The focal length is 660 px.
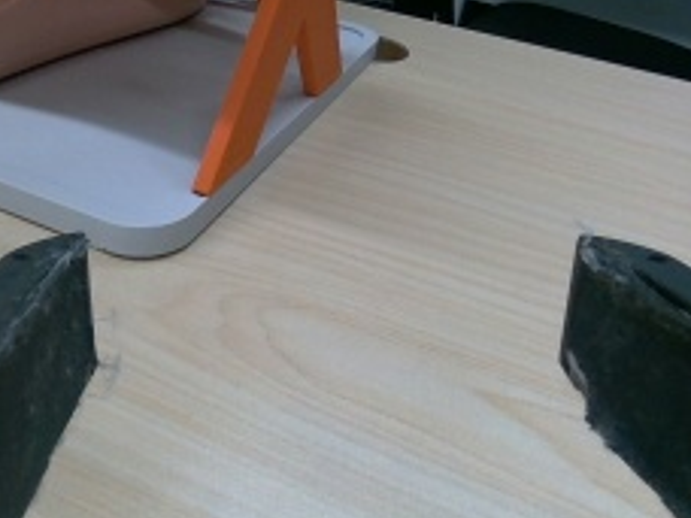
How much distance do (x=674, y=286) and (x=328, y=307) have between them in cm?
14.0

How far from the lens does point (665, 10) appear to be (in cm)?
167.6

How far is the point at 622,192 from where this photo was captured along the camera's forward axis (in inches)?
12.35

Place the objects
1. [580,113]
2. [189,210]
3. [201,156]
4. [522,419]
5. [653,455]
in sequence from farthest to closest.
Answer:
[580,113] > [201,156] > [189,210] > [522,419] > [653,455]

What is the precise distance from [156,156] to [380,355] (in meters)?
0.12

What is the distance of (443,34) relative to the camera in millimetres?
458

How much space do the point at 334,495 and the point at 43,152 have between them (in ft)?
0.55

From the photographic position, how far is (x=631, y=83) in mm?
436

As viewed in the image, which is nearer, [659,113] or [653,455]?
[653,455]

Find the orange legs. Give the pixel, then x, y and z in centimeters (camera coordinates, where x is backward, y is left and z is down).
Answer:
(265, 31), at (-22.9, 2.9, -8.1)

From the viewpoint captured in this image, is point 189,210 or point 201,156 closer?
point 189,210

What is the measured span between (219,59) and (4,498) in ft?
1.00

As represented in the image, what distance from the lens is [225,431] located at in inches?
6.75

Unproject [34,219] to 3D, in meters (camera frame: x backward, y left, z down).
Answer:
(-0.222, 0.110, -0.014)

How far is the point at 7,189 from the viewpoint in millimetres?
220

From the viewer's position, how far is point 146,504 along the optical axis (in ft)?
0.50

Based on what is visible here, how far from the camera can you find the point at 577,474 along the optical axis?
0.601 ft

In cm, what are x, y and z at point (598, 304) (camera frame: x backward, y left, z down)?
(-9.3, -3.4, 0.6)
